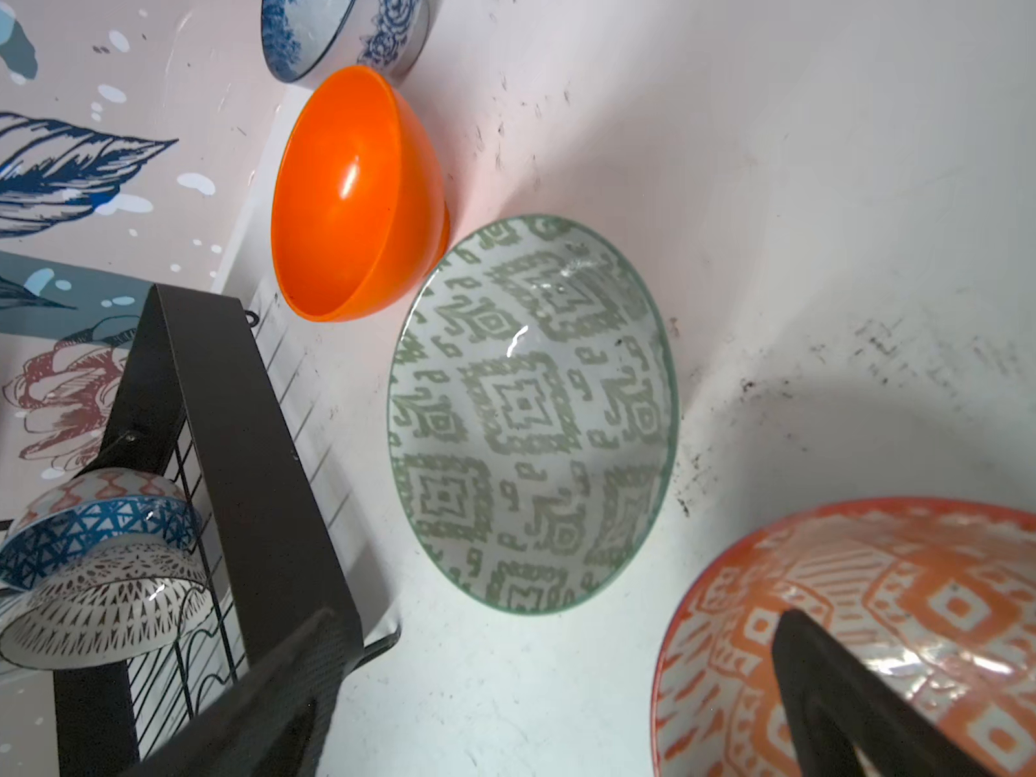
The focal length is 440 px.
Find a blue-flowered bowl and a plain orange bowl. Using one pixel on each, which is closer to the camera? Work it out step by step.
Blue-flowered bowl: pixel (370, 33), depth: about 21.8 cm
Plain orange bowl: pixel (361, 217), depth: about 24.5 cm
Comparison: 21.8 < 24.5
Closer to the camera: blue-flowered bowl
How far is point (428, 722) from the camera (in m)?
0.234
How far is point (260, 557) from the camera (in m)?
0.219
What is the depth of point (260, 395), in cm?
28.8
